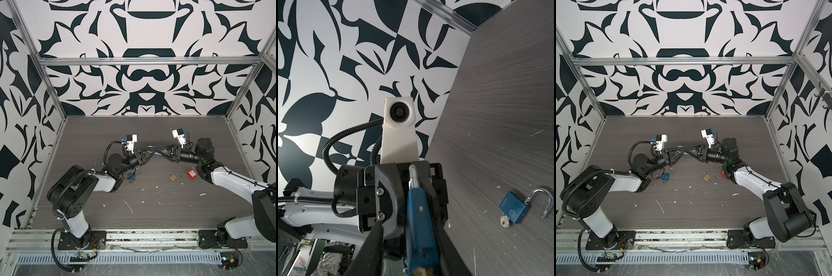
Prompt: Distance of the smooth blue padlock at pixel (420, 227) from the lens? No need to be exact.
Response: 8cm

